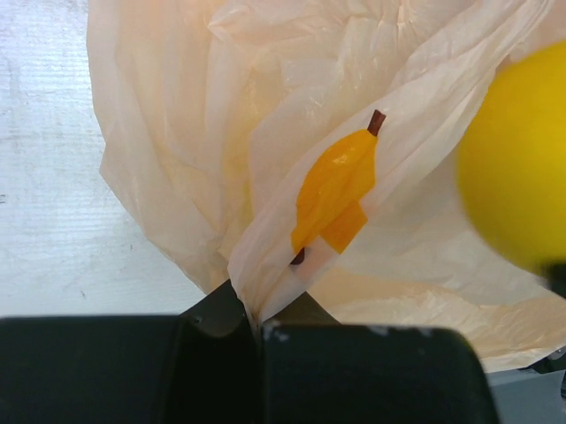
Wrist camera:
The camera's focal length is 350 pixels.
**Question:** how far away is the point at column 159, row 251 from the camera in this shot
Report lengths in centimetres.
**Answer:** 24.8

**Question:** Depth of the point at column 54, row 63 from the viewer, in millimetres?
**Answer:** 204

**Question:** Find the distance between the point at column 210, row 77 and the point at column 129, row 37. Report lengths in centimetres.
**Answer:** 5.3

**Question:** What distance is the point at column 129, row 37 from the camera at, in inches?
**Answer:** 8.3

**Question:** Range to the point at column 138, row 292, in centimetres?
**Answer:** 25.3

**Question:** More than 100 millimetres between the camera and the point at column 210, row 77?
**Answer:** yes

